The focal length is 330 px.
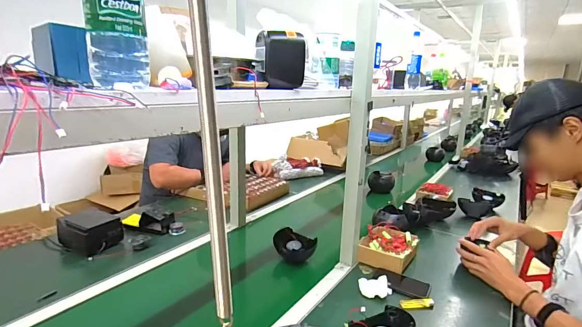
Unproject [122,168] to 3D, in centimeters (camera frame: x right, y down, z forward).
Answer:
(-108.2, 3.0, 222.2)

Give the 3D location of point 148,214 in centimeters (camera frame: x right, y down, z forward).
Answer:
(-46.3, 16.6, 111.6)

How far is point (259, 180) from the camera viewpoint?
5.084ft

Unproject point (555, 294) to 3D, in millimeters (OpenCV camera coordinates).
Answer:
(663, 329, 796)

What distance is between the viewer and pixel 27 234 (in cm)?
143.2

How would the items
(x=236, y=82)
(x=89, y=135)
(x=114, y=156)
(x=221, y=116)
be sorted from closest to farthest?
(x=89, y=135) → (x=221, y=116) → (x=236, y=82) → (x=114, y=156)

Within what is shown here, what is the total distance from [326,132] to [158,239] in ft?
3.975

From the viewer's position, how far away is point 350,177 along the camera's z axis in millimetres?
895

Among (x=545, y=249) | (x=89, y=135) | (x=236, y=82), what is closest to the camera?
(x=89, y=135)

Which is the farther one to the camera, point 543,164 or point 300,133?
point 300,133

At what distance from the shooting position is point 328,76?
77.0 cm

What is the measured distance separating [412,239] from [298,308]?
422 mm

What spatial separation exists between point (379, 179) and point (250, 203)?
2.111 feet

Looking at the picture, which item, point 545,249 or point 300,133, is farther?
point 300,133

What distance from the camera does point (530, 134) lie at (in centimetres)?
80.1

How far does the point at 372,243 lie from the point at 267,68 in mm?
634

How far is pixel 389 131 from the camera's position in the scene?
2778 mm

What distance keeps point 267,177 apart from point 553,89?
115.9 cm

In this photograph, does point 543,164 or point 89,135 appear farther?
point 543,164

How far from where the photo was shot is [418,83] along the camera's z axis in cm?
135.7

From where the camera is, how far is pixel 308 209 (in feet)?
7.116

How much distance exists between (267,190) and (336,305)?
0.704 m

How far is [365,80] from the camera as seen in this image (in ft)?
2.714
